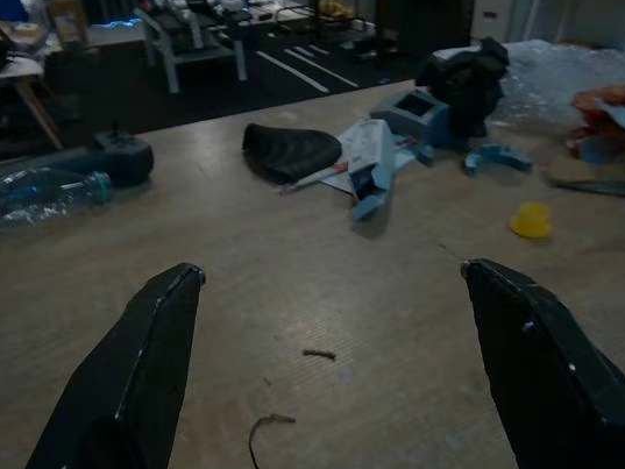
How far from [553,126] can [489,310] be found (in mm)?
521

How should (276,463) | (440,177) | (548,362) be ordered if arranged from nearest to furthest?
(548,362), (276,463), (440,177)

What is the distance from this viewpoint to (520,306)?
0.086 meters

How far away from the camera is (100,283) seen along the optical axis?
13.48 inches

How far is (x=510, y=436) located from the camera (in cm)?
8.9

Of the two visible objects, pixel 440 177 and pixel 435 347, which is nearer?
pixel 435 347

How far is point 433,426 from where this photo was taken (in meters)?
0.243

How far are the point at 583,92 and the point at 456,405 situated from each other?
0.354 meters

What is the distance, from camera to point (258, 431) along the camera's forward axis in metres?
0.243

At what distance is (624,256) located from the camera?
348 millimetres

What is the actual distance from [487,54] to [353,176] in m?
0.205

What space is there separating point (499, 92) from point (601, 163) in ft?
0.386

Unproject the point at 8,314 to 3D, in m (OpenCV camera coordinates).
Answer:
(-0.205, 0.054, 0.318)

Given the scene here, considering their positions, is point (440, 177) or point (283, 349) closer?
point (283, 349)

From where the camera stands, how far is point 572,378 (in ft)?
0.232

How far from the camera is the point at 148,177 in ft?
1.574

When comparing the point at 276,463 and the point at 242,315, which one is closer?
the point at 276,463

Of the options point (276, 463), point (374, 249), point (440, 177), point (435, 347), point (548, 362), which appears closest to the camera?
point (548, 362)

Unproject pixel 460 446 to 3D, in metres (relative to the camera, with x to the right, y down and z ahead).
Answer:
(0.071, 0.102, 0.234)

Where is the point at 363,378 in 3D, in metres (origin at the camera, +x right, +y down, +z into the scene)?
(0.028, 0.080, 0.268)

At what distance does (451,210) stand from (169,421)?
0.363 metres

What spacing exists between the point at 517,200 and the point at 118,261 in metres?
0.338

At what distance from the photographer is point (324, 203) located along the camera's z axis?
0.430m
